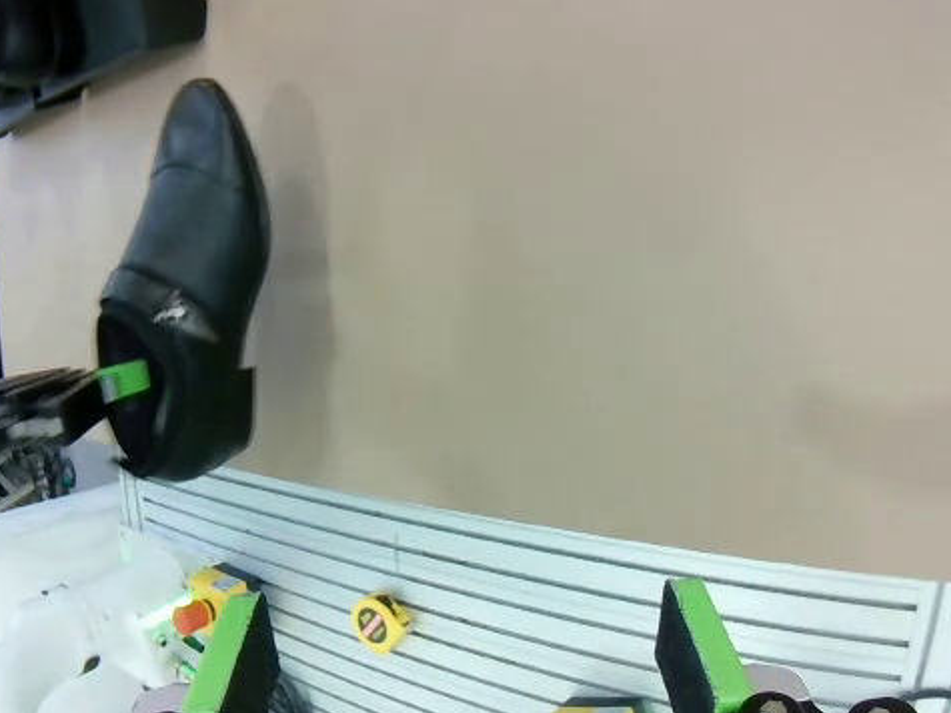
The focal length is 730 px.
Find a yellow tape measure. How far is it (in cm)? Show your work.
Location: (381, 621)
Edge pixels: (359, 601), (399, 641)
Span in pixels = √((399 − 359)² + (641 − 601)²) = 57 px
Physical span ≈ 5.8 cm
Depth = focal length × physical span ÷ span in pixels = 730 × 5.8 ÷ 57 = 74.3 cm
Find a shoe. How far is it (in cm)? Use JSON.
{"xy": [181, 295], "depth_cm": 43.6}
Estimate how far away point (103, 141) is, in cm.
66.7
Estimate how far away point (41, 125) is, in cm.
75.1
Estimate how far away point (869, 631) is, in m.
0.458
